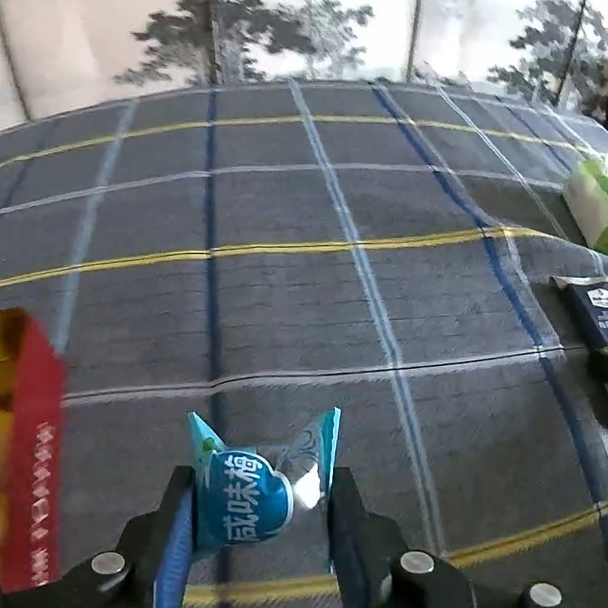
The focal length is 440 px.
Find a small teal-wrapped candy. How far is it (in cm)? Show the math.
Location: (248, 496)
Opposite edges: (195, 483), (331, 478)
Apparent size = √((331 − 195)² + (483 − 478)²) = 136 px
Physical size ≈ 3.5 cm
Depth = focal length × physical size / apparent size = 440 × 3.5 / 136 = 11.3 cm
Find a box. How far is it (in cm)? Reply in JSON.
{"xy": [29, 377], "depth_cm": 19.9}
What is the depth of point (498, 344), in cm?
25.3
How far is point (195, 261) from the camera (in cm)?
29.9
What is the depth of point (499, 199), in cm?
34.5
